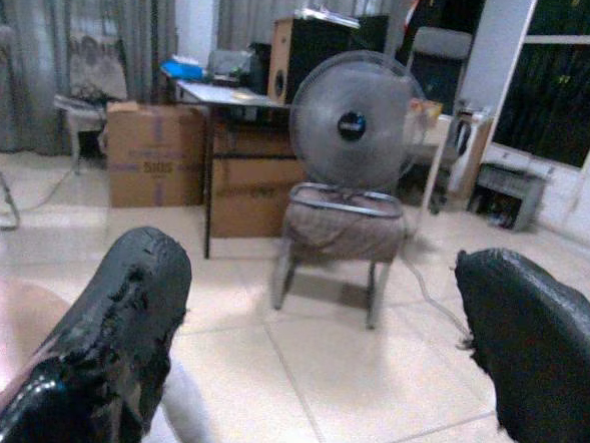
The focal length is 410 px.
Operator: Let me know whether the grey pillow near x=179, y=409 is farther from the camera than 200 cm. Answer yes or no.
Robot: no
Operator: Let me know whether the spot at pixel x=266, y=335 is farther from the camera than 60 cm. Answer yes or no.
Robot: yes
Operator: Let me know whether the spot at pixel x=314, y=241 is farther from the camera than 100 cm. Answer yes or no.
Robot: yes
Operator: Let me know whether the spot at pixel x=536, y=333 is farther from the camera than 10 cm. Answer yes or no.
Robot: no
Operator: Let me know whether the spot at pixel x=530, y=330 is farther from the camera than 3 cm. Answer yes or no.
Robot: yes
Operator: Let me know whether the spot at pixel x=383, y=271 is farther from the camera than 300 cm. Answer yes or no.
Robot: no
